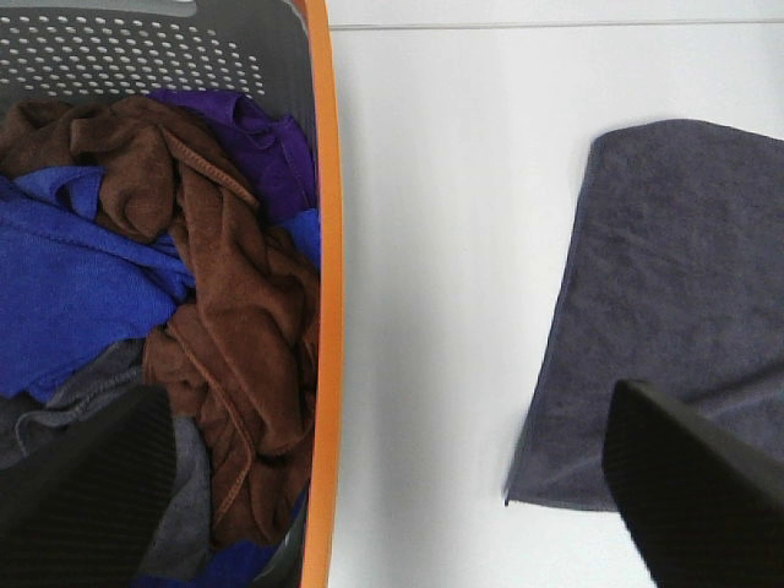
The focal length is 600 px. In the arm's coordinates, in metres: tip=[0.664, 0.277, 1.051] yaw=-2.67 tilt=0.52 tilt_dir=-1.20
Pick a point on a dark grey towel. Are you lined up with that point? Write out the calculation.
Dark grey towel: pixel (670, 300)
Spot straight below the gripper: (355, 379)
Error right in the picture ≈ 0.241 m
Error up in the picture ≈ 0.062 m
Picture right, in the arm's axes = (cos(yaw), sin(yaw)) = (cos(-2.67), sin(-2.67)) = (-0.891, -0.454)
Picture up, in the arm's axes = (-sin(yaw), cos(yaw)) = (0.454, -0.891)
Move = error right * picture right + error up * picture up = 0.241 * (-0.891, -0.454) + 0.062 * (0.454, -0.891) = (-0.187, -0.165) m
Goal = tip + move = (0.664, 0.277) + (-0.187, -0.165) = (0.477, 0.112) m
Distance to move = sqrt((-0.187)^2 + (-0.165)^2) = 0.249 m
Lined up (within 0.02 m)? 0.249 >= 0.02, so no
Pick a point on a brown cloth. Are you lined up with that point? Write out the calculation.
Brown cloth: pixel (235, 354)
Spot straight below the gripper: (355, 379)
Error right in the picture ≈ -0.071 m
Error up in the picture ≈ 0.016 m
Picture right, in the arm's axes = (cos(yaw), sin(yaw)) = (cos(-2.67), sin(-2.67)) = (-0.891, -0.454)
Picture up, in the arm's axes = (-sin(yaw), cos(yaw)) = (0.454, -0.891)
Move = error right * picture right + error up * picture up = -0.071 * (-0.891, -0.454) + 0.016 * (0.454, -0.891) = (0.071, 0.018) m
Goal = tip + move = (0.664, 0.277) + (0.071, 0.018) = (0.735, 0.295) m
Distance to move = sqrt(0.071^2 + 0.018^2) = 0.073 m
Lined up (within 0.02 m)? 0.073 >= 0.02, so no
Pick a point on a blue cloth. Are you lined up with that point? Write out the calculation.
Blue cloth: pixel (86, 288)
Spot straight below the gripper: (355, 379)
Error right in the picture ≈ -0.162 m
Error up in the picture ≈ 0.055 m
Picture right, in the arm's axes = (cos(yaw), sin(yaw)) = (cos(-2.67), sin(-2.67)) = (-0.891, -0.454)
Picture up, in the arm's axes = (-sin(yaw), cos(yaw)) = (0.454, -0.891)
Move = error right * picture right + error up * picture up = -0.162 * (-0.891, -0.454) + 0.055 * (0.454, -0.891) = (0.169, 0.025) m
Goal = tip + move = (0.664, 0.277) + (0.169, 0.025) = (0.833, 0.302) m
Distance to move = sqrt(0.169^2 + 0.025^2) = 0.171 m
Lined up (within 0.02 m)? 0.171 >= 0.02, so no
